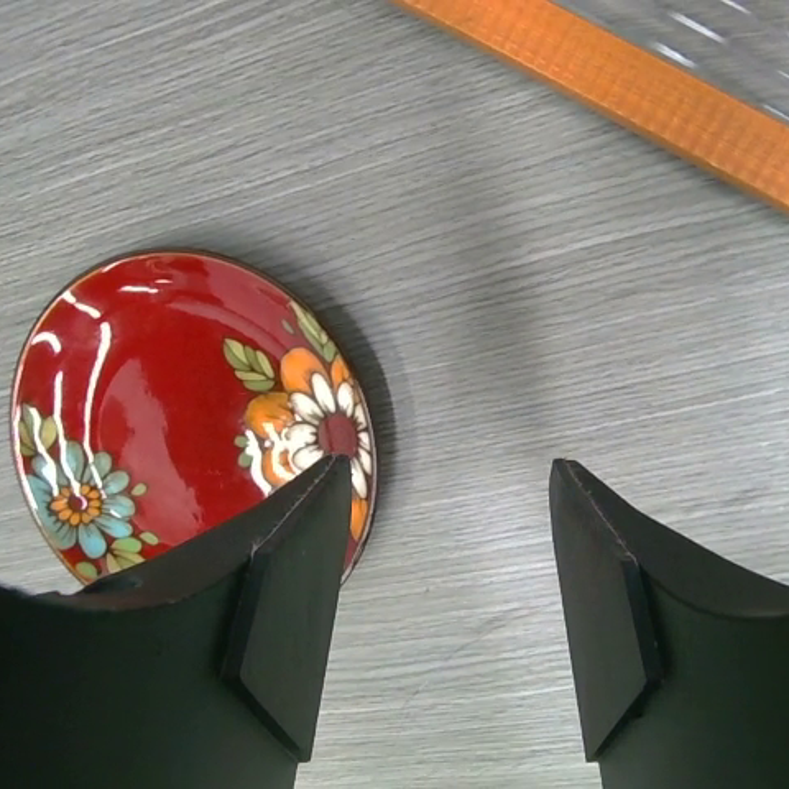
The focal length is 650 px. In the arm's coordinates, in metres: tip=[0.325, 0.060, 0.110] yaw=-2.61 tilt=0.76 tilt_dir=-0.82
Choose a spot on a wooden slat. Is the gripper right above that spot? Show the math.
Wooden slat: pixel (638, 89)
Going straight down, the gripper lands at: (504, 408)
Gap right in the picture ≈ 0.044 m
Gap up in the picture ≈ 0.102 m
Picture right, in the arm's axes = (cos(yaw), sin(yaw)) = (cos(-2.61), sin(-2.61)) = (-0.862, -0.507)
Picture up, in the arm's axes = (-sin(yaw), cos(yaw)) = (0.507, -0.862)
Move = gap right * picture right + gap up * picture up = 0.044 * (-0.862, -0.507) + 0.102 * (0.507, -0.862) = (0.014, -0.110) m
Goal = tip + move = (0.325, 0.060) + (0.014, -0.110) = (0.339, -0.050) m
Length of the move = sqrt(0.014^2 + (-0.110)^2) = 0.111 m
Lined up (within 0.02 m)? 0.111 >= 0.02, so no
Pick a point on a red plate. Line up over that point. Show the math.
Red plate: pixel (181, 387)
Going straight down, the gripper lands at: (504, 408)
Gap right in the picture ≈ -0.128 m
Gap up in the picture ≈ 0.006 m
Picture right, in the arm's axes = (cos(yaw), sin(yaw)) = (cos(-2.61), sin(-2.61)) = (-0.862, -0.507)
Picture up, in the arm's axes = (-sin(yaw), cos(yaw)) = (0.507, -0.862)
Move = gap right * picture right + gap up * picture up = -0.128 * (-0.862, -0.507) + 0.006 * (0.507, -0.862) = (0.113, 0.060) m
Goal = tip + move = (0.325, 0.060) + (0.113, 0.060) = (0.438, 0.120) m
Length of the move = sqrt(0.113^2 + 0.060^2) = 0.128 m
Lined up before the move (within 0.02 m)? 0.128 >= 0.02, so no
